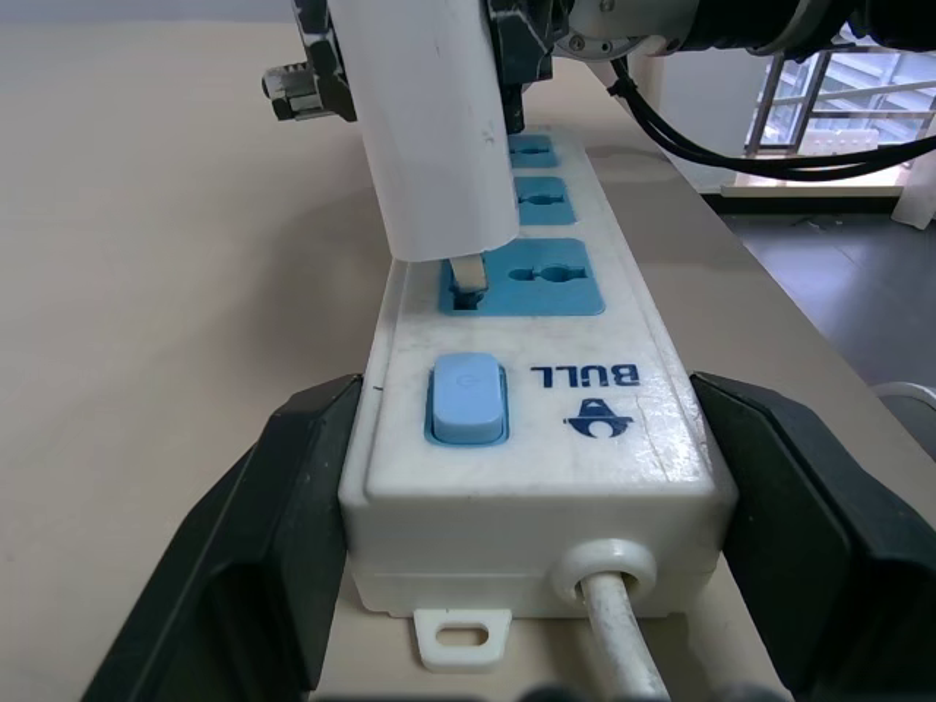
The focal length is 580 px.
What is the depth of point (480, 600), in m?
0.093
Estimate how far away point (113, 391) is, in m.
0.140
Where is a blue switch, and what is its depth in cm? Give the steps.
Position in the image: (465, 391)
Edge pixels: (430, 399), (505, 399)
Span in pixels = 505 − 430 = 75 px
Physical span ≈ 1.1 cm
Depth = focal length × physical span / span in pixels = 580 × 1.1 / 75 = 8.5 cm
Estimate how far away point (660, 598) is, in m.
0.093
